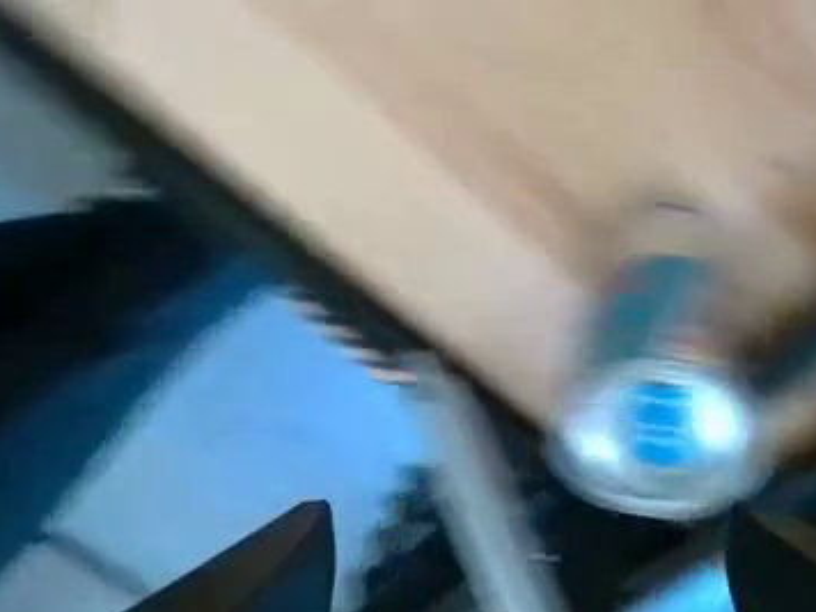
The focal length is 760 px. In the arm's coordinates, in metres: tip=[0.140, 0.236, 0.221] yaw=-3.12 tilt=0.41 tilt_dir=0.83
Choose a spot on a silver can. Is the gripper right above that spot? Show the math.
Silver can: at (658, 413)
Spot straight below the gripper: (677, 112)
Offset right in the image ~ 0.012 m, after correcting for the viewing angle (in raw pixels, the point is left of the landing spot)
Offset up in the image ~ -0.039 m
Image right, in the arm's axes = (cos(yaw), sin(yaw)) = (cos(-3.12), sin(-3.12)) = (-1.000, -0.022)
Image up, in the arm's axes = (-sin(yaw), cos(yaw)) = (0.022, -1.000)
Move = offset right * image right + offset up * image up = 0.012 * (-1.000, -0.022) + (-0.039) * (0.022, -1.000) = (-0.013, 0.039) m
Goal = tip + move = (0.140, 0.236) + (-0.013, 0.039) = (0.127, 0.275) m
Distance to move = sqrt((-0.013)**2 + 0.039**2) = 0.041 m
Lined up (within 0.02 m)? 0.041 >= 0.02, so no
